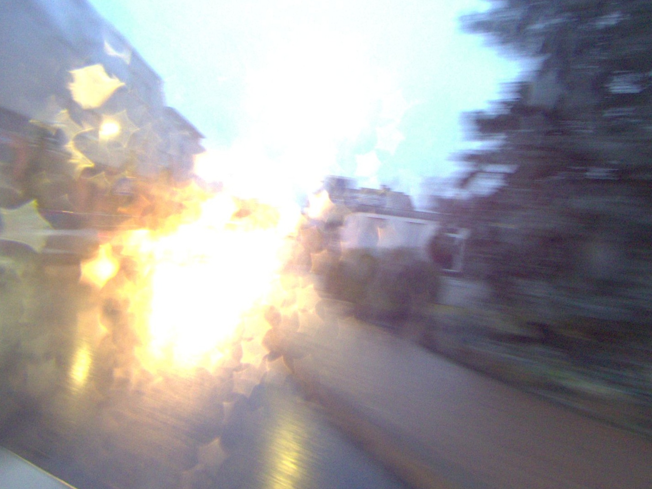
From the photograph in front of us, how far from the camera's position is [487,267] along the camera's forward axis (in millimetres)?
6813

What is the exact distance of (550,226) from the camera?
5.53 meters

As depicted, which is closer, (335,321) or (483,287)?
(335,321)

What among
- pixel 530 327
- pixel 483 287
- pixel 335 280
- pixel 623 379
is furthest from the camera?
pixel 335 280

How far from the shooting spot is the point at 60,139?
66.3 feet

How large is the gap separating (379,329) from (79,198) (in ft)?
66.0

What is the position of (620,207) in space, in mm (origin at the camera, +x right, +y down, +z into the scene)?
(3759, -454, 5739)

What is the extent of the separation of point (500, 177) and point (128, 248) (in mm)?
17463

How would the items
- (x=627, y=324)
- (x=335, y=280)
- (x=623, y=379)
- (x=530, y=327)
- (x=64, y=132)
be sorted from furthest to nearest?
(x=64, y=132) > (x=335, y=280) > (x=530, y=327) > (x=627, y=324) > (x=623, y=379)

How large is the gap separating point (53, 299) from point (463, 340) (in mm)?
6887

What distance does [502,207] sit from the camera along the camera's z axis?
6.94m

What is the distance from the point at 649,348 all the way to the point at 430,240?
21.1m

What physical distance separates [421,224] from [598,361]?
21019 millimetres

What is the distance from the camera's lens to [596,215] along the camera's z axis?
5.72 m

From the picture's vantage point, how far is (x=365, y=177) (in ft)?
42.4

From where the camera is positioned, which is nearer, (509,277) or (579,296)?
(579,296)

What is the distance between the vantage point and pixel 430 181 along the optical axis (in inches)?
327

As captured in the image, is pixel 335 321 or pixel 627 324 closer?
pixel 627 324

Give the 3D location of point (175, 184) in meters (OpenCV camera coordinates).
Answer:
(-12.99, -4.95, 38.82)

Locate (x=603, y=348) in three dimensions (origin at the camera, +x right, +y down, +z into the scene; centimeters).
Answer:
(387, 139, 626)

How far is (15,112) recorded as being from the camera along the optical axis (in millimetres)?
17048

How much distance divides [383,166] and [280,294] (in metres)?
4.53

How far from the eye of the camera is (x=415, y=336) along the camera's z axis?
7222 mm
